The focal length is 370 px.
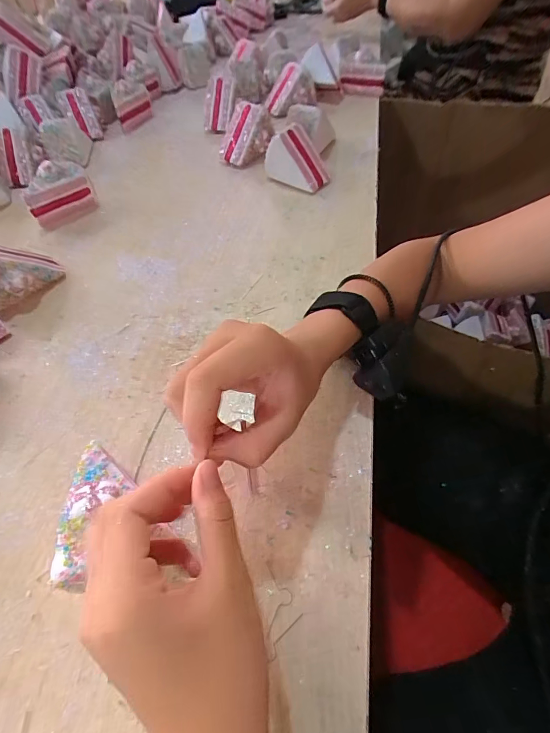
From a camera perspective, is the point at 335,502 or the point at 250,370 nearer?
the point at 250,370

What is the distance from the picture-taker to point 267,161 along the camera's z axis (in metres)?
0.53

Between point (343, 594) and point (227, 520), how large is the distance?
4.44 inches

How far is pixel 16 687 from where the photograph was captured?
0.22m

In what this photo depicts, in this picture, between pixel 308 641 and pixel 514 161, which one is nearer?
pixel 308 641

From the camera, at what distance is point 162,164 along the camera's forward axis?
595 millimetres

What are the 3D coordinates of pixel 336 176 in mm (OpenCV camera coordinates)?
(87, -270, 531)

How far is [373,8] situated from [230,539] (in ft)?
3.65

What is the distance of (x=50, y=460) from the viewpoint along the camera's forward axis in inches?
12.12

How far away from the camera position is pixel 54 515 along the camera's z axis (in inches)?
10.99

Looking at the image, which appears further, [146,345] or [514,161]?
[514,161]

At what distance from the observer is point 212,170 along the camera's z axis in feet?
1.84

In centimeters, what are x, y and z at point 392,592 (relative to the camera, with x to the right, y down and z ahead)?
(14.1, 27.1, 44.8)

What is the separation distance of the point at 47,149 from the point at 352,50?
0.57 m

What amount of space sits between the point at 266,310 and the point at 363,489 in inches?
8.07

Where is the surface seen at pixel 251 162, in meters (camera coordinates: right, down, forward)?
(-0.037, -0.320, 0.587)

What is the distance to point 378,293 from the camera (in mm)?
322

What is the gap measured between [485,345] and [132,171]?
0.55 m

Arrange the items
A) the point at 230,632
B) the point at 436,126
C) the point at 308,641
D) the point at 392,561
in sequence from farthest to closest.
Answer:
the point at 436,126 → the point at 392,561 → the point at 308,641 → the point at 230,632

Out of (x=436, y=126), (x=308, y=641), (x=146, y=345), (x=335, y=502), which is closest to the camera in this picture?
(x=308, y=641)

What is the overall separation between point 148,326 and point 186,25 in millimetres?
769

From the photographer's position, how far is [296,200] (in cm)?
51.2

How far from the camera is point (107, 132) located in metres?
0.67
